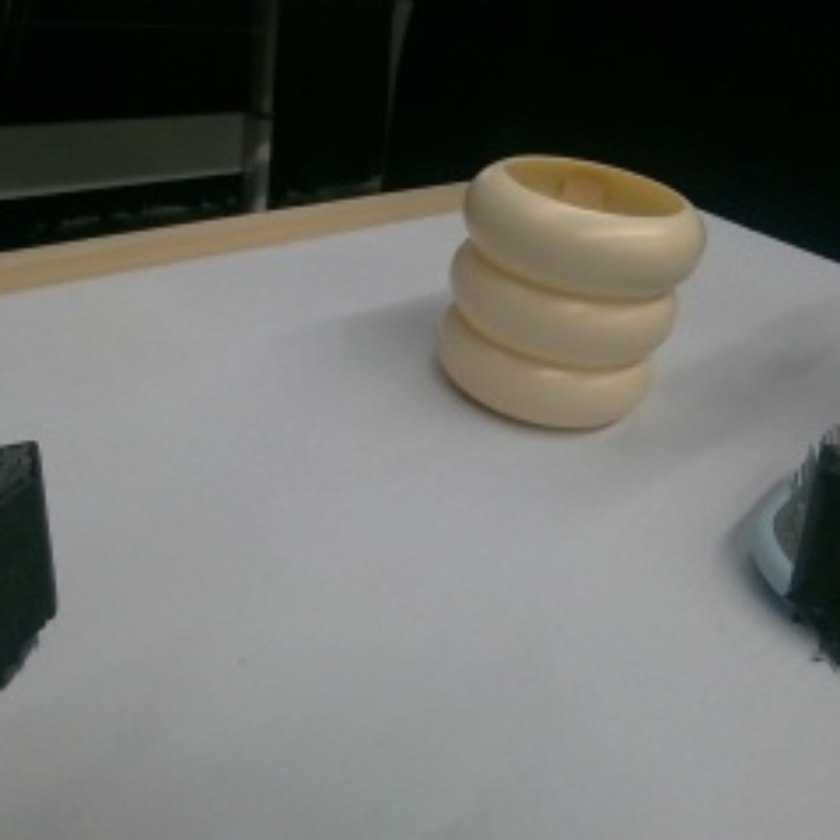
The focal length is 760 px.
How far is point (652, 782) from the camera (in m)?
0.209
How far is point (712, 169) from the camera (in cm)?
83.7
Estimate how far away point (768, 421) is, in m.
0.380
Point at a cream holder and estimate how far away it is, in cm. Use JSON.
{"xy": [579, 253], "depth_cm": 29.5}
